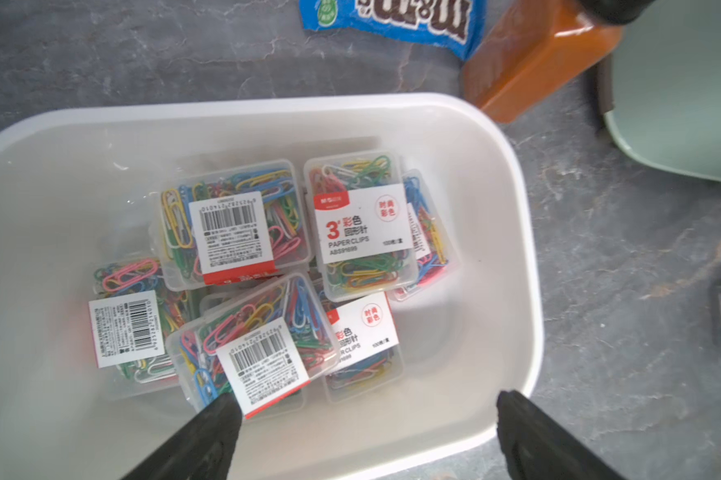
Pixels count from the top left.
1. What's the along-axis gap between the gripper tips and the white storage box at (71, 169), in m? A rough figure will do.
The white storage box at (71, 169) is 0.06 meters ahead.
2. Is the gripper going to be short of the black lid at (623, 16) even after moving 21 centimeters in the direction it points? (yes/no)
No
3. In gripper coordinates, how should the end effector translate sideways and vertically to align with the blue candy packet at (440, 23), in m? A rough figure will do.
Aligning the claw with the blue candy packet at (440, 23) in the gripper's own frame takes 0.05 meters right and 0.13 meters up.
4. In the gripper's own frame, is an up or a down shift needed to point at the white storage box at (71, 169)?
For pointing at the white storage box at (71, 169), the required vertical shift in the gripper's own frame is up.
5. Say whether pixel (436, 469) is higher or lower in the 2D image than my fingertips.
Pixel (436, 469) is lower in the 2D image.
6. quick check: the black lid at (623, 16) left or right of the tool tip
Right, judging by the image.
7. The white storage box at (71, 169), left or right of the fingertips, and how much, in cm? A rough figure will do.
My estimate is 13 centimeters left.
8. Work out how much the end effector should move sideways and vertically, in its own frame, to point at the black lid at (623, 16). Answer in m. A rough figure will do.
Aligning the claw with the black lid at (623, 16) in the end effector's frame takes 0.11 meters right and 0.12 meters up.
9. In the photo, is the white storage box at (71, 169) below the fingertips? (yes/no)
No.
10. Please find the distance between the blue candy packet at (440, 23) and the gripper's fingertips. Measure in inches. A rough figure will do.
9 inches from the fingertips.
